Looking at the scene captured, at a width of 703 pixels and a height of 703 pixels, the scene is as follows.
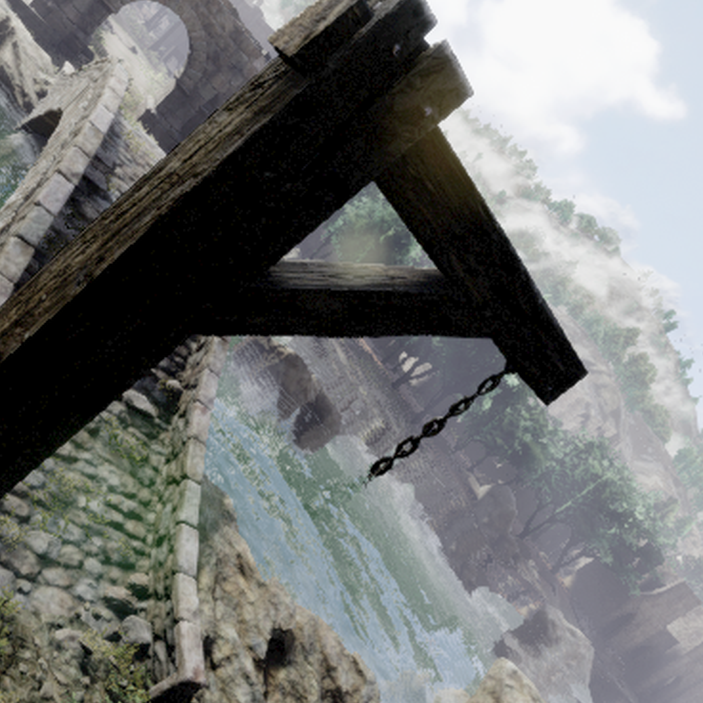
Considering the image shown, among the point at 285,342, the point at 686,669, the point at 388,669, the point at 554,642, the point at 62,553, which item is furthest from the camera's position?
the point at 686,669

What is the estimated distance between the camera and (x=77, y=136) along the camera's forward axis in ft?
31.4

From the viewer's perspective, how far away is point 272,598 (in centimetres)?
1040

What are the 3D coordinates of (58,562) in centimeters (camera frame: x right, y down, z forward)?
(-355, 252, 728)

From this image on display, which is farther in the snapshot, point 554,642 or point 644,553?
point 644,553

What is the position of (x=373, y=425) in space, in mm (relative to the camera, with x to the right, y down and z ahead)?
(1099, 4137, 35961)

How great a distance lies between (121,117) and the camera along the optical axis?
12594 mm

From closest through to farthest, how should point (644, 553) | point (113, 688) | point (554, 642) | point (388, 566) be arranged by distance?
point (113, 688) < point (388, 566) < point (554, 642) < point (644, 553)

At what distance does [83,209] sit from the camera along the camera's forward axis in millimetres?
9830

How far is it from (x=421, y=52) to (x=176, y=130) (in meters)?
27.1

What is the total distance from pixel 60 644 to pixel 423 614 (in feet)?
70.8

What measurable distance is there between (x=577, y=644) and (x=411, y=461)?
17.0 m

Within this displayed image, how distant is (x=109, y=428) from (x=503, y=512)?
42594 millimetres

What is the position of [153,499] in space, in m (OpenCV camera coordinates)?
(-3.03, 2.21, 9.20)

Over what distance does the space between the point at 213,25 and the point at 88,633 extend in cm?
2433

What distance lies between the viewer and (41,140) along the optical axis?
1621 centimetres

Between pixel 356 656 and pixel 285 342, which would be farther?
pixel 285 342

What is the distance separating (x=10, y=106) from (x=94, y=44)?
41.4 ft

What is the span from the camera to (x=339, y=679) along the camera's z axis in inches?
430

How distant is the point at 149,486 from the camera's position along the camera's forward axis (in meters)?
9.27

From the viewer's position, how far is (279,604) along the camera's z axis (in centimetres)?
1047

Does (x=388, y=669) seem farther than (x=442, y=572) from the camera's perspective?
No

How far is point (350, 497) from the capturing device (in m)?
26.7
